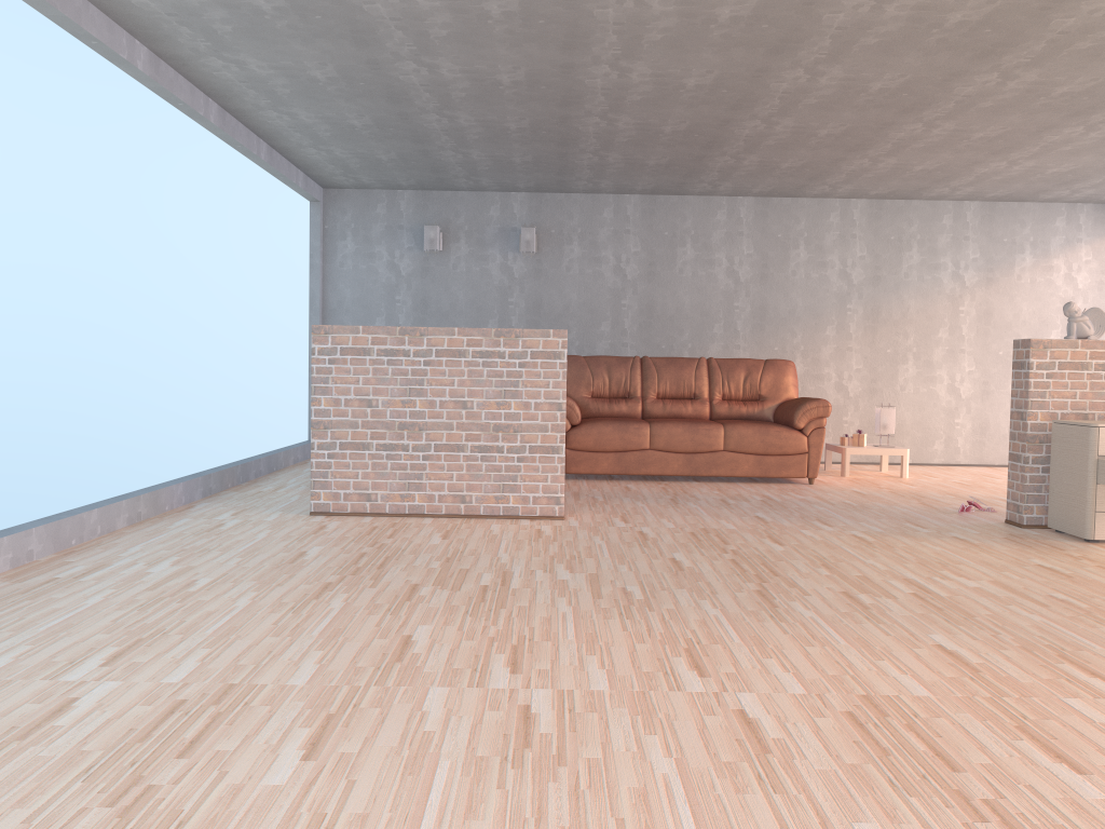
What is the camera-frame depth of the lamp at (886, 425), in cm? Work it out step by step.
Edges: (885, 405), (884, 445)
Physical size across the view ≈ 34.1 cm
Size in pixels = sqrt((885 - 884)^2 + (445 - 405)^2) = 40 px
Focal length ≈ 960 px
Depth = focal length * physical size / size in pixels = 960 * 34.1 / 40 = 818.4 cm
